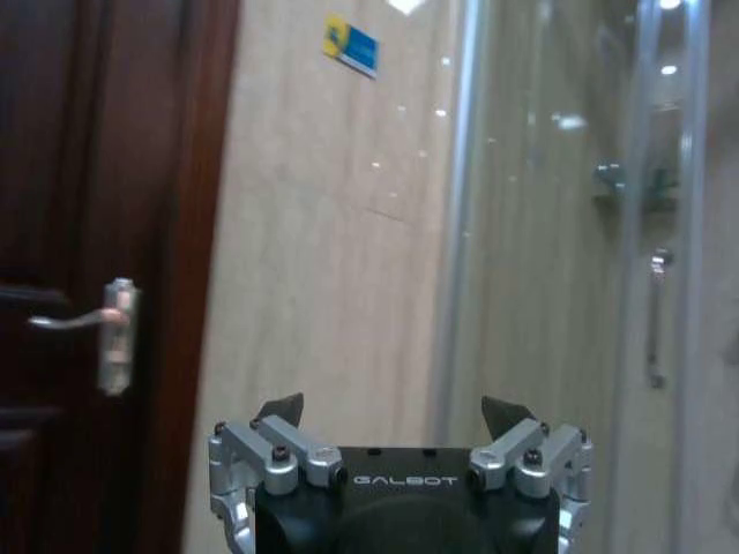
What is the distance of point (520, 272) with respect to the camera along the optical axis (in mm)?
717

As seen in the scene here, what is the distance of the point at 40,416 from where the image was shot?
0.569 meters

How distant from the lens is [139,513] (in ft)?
1.833

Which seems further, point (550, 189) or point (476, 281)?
point (476, 281)

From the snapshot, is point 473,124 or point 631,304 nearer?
point 631,304

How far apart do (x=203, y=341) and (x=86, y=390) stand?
8.10 inches

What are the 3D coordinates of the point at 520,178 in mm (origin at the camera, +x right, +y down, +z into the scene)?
(292, -157, 749)

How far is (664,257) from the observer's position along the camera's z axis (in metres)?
0.534

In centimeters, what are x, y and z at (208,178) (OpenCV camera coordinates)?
(-25.6, -12.2, 58.5)

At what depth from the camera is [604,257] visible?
0.590 metres

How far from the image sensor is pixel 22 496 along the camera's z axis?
22.07 inches

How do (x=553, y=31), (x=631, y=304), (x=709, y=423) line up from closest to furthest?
(x=631, y=304) < (x=553, y=31) < (x=709, y=423)

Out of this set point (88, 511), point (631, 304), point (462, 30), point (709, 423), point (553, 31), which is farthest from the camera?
point (709, 423)

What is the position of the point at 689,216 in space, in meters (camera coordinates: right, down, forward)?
(0.447, -0.071, 0.527)

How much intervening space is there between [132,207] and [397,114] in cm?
51.4

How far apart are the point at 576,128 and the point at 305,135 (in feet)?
1.584

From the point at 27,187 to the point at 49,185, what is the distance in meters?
0.025

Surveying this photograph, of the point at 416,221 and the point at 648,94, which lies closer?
the point at 648,94

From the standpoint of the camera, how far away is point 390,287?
792 millimetres

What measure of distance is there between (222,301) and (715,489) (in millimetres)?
1317

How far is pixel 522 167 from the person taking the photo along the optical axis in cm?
74.7

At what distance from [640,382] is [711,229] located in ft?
2.874

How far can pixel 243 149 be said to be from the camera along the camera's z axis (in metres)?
0.630
